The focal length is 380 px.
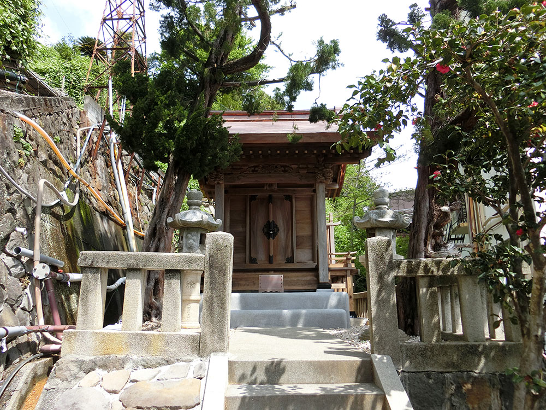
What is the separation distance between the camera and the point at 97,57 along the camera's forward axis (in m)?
15.8

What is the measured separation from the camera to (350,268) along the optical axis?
13.2 m

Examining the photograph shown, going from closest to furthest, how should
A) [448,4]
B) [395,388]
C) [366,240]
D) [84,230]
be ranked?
[395,388] → [366,240] → [448,4] → [84,230]

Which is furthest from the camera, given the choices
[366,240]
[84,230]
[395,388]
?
[84,230]

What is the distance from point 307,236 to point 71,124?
5681 mm

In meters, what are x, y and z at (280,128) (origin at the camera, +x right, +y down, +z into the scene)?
(0.18, -1.73, 8.58)

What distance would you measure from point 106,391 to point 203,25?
6026 mm

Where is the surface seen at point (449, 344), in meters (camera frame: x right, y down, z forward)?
(1.68, 1.33, 3.60)

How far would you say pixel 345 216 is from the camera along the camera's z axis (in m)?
21.5

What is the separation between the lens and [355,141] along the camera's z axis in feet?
11.2

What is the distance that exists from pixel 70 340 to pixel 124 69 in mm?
4238

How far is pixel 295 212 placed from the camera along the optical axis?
9297 millimetres

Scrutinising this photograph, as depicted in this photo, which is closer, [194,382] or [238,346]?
[194,382]

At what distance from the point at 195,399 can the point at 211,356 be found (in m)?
0.42

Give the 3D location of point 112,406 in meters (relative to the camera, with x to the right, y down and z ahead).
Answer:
(-1.36, 1.71, 3.20)

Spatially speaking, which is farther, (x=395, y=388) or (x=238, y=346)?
(x=238, y=346)

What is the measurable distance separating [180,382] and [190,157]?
3425 millimetres

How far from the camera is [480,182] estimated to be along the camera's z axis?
12.2 ft

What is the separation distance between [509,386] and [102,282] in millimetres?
4009

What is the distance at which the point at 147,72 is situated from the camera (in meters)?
6.96

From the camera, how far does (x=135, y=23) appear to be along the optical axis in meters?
14.3

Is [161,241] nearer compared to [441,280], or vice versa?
[441,280]

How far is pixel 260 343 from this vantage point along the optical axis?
455 centimetres
